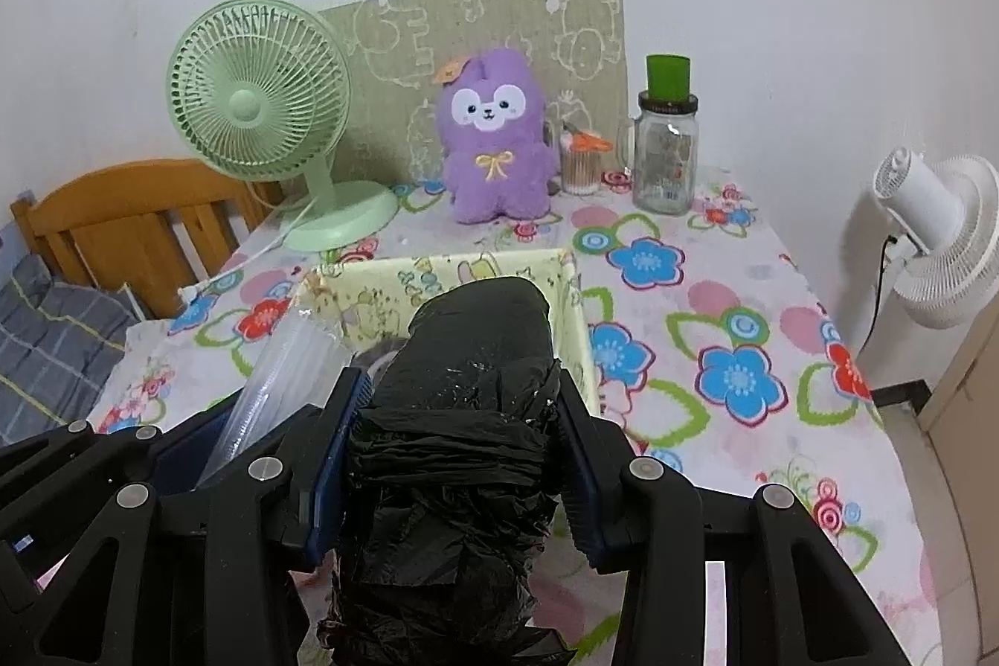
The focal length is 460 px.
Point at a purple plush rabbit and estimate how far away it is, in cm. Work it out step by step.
Position in the image: (497, 170)
Endpoints: (441, 142), (542, 130)
Size in pixels = sqrt((542 - 441)^2 + (142 - 130)^2) = 102 px
True size: about 12.5 cm
Distance from the camera = focal length * true size / size in pixels = 460 * 12.5 / 102 = 56.4 cm
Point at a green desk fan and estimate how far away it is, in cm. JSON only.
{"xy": [257, 72], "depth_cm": 40.1}
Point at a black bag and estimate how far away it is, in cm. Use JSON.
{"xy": [451, 502], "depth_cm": 7.7}
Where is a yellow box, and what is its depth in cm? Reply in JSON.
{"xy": [377, 297], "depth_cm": 34.2}
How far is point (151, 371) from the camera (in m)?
0.41
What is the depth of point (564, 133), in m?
0.57
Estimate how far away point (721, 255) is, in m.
0.43
